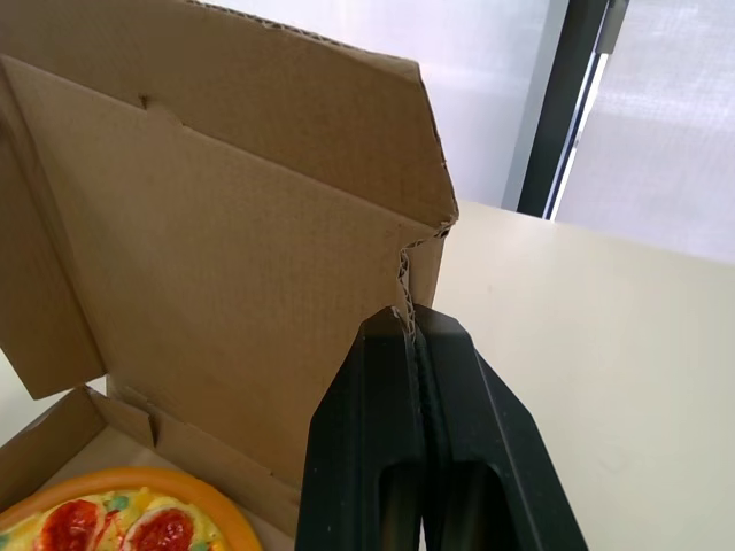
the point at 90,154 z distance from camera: 159 millimetres
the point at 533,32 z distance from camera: 607 millimetres
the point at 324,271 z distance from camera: 126 millimetres
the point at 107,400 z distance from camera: 259 millimetres
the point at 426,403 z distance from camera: 67 millimetres
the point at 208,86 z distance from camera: 108 millimetres
